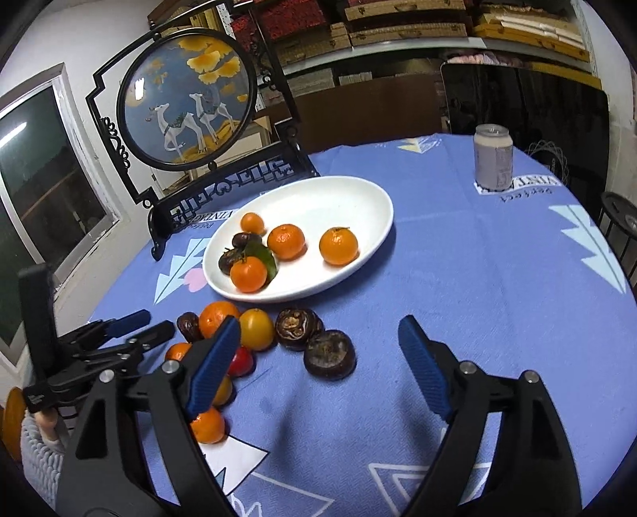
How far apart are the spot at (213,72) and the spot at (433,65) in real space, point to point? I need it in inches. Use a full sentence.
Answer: Measured in 3D, the distance from the spot at (213,72) to the spot at (433,65) is 38.5 in.
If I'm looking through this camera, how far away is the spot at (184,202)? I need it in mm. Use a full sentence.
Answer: In this image, the depth of the spot at (184,202) is roughly 474 mm.
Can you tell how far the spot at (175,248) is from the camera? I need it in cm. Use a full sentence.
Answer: From the viewpoint of this photo, the spot at (175,248) is 44.1 cm away.
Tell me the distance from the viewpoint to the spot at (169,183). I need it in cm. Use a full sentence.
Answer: Measured from the camera, the spot at (169,183) is 130.1 cm away.
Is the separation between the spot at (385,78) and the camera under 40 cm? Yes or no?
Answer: no
